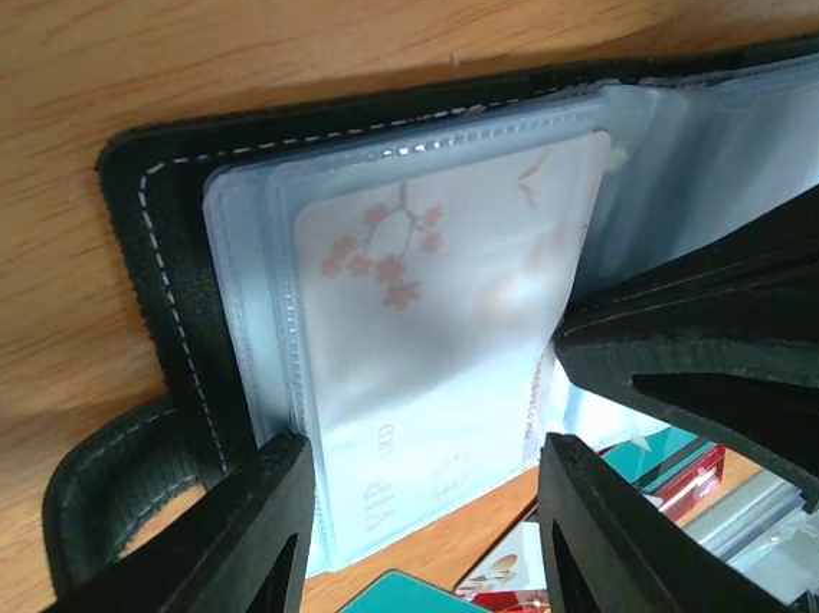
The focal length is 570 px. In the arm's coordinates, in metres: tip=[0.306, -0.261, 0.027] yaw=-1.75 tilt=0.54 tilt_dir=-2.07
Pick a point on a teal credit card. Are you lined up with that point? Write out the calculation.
Teal credit card: pixel (395, 592)
Spot straight below the gripper: (399, 423)
Gap right in the image ≈ 0.002 m
Gap up in the image ≈ -0.088 m
Image right, in the arm's axes = (cos(yaw), sin(yaw)) = (cos(-1.75), sin(-1.75)) = (-0.178, -0.984)
Image up, in the arm's axes = (-sin(yaw), cos(yaw)) = (0.984, -0.178)
Move = gap right × image right + gap up × image up = 0.002 × (-0.178, -0.984) + (-0.088) × (0.984, -0.178) = (-0.087, 0.014) m
Target = tip + move = (0.306, -0.261) + (-0.087, 0.014) = (0.219, -0.247) m
Length of the move = √((-0.087)² + 0.014²) = 0.088 m
Lined up (within 0.02 m)? 0.088 ≥ 0.02, so no
